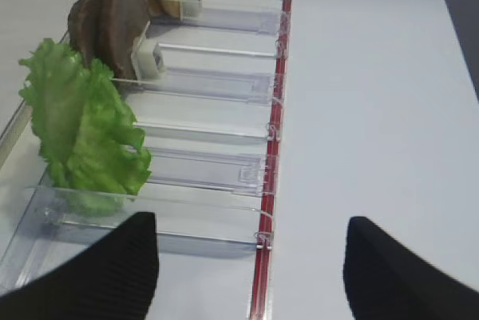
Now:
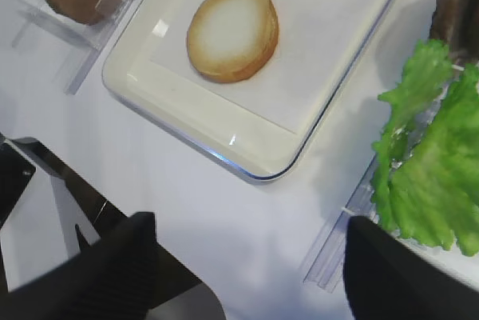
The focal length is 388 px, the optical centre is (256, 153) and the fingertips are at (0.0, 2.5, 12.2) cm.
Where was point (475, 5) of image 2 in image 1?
[97, 36]
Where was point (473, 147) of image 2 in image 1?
[103, 100]
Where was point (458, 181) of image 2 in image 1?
[105, 131]
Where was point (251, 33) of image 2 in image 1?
out of view
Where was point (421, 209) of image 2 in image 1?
[94, 178]
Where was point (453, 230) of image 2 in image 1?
[120, 182]
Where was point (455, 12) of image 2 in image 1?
[82, 37]
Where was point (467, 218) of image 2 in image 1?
[121, 161]
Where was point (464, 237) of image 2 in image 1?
[127, 182]
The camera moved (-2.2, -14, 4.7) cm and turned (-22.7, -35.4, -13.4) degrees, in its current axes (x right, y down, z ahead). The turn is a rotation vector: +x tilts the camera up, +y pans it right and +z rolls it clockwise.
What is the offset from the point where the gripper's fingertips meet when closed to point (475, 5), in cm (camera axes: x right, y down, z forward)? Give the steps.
Same point in image 1: (97, 36)
Lens distortion: small
Corrected for the turn = (97, 36) rotated by (22.7, 35.4, 13.4) degrees = (400, -174)
Parallax in y = -174 − 5 = -179 px
Pixels from centre = -174 − 153 = -327 px
Depth = (focal length × move down − pixels from centre × move ahead) / parallax = (388 × (-14) − (-327) × 4.7) / (-179) = (-5432 − (-1536.9)) / (-179) = -3895.1 / (-179) = 21.8 cm
Right of the camera ≈ 12.2 cm
Down from the camera ≈ -8.2 cm
From the fingertips = (right, down, depth) − fingertips = (12.2, -8.2, 21.8) − (0.0, 2.5, 12.2) = (12.2, -10.7, 9.6) cm
If I closed now, would that point be between the fingertips? no
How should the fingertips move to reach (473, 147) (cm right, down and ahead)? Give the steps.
Same point in image 1: (103, 100)
Lens distortion: small
Corrected for the turn = (103, 100) rotated by (22.7, 35.4, 13.4) degrees = (388, -84)
Parallax in y = -84 − 147 = -231 px
Pixels from centre = -84 − 153 = -237 px
Depth = (focal length × move down − pixels from centre × move ahead) / parallax = (388 × (-14) − (-237) × 4.7) / (-231) = (-5432 − (-1113.9)) / (-231) = -4318.1 / (-231) = 18.7 cm
Right of the camera ≈ 10.3 cm
Down from the camera ≈ -0.3 cm
From the fingertips = (right, down, depth) − fingertips = (10.3, -0.3, 18.7) − (0.0, 2.5, 12.2) = (10.3, -2.8, 6.5) cm
If I closed now, would that point be between the fingertips? no
